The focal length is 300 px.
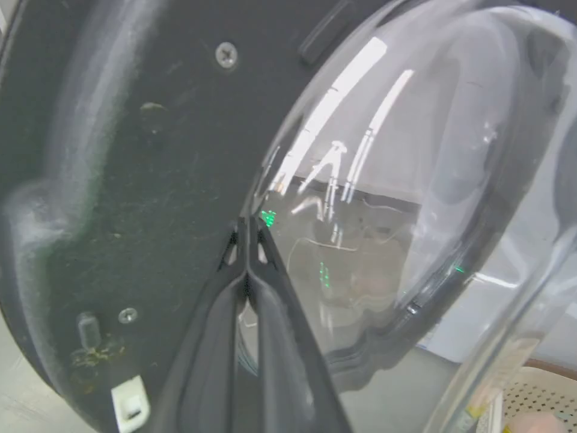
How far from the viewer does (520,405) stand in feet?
1.63

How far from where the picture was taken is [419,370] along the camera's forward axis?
630 mm

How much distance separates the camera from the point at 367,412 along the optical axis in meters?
0.57

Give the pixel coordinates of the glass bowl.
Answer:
(413, 181)

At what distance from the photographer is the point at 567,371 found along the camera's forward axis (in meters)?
0.47

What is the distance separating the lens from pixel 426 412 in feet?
1.85

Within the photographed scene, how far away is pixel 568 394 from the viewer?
47.0 centimetres

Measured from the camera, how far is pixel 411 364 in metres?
0.64

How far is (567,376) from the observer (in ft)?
1.51
